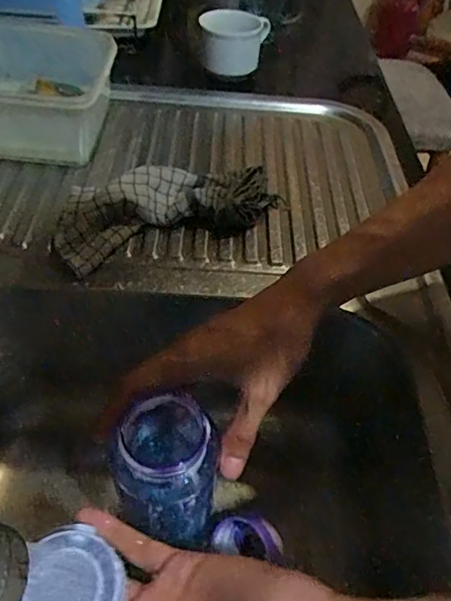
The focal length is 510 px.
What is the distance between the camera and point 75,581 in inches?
10.51

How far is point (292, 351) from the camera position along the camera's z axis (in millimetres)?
361

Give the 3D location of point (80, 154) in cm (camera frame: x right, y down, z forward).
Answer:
(-15.5, -15.6, 54.8)

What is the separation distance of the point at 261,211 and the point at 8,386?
300mm

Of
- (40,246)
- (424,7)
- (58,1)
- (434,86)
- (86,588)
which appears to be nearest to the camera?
(86,588)

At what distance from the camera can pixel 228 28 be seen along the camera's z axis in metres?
0.671

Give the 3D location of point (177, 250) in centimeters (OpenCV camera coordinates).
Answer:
(-4.5, -4.7, 47.8)

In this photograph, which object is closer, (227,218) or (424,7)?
(227,218)

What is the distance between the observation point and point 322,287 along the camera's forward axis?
36.4cm

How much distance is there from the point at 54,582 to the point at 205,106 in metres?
0.570

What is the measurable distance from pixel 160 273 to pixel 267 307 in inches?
5.16

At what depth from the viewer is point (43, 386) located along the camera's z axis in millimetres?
502

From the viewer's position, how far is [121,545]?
29.9 centimetres

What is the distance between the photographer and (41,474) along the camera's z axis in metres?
0.521

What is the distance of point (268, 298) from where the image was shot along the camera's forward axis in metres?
0.379

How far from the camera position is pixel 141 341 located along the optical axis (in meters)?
0.495

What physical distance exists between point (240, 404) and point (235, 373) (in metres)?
0.026

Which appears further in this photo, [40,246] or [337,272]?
[40,246]

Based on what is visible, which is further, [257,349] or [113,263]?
[113,263]

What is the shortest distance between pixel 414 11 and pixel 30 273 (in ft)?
6.459

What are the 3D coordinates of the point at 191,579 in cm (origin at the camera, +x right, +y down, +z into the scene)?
(-1.8, 15.1, 27.2)

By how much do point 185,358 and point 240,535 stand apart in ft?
0.708

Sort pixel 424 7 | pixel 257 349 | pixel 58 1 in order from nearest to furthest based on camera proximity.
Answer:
pixel 257 349 < pixel 58 1 < pixel 424 7
